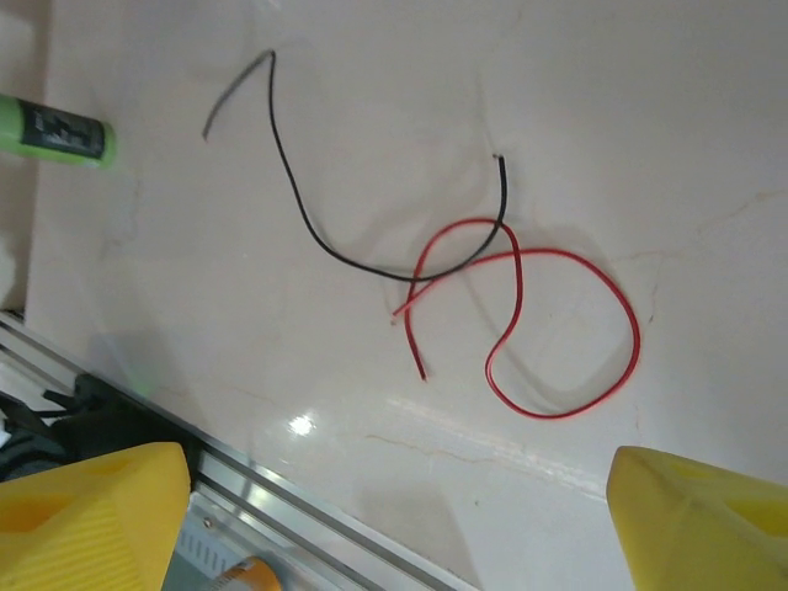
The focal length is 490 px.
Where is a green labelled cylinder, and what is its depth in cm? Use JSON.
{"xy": [33, 129], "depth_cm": 42.3}
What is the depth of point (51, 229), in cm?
55.8
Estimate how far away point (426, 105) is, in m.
0.314
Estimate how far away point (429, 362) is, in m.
0.318
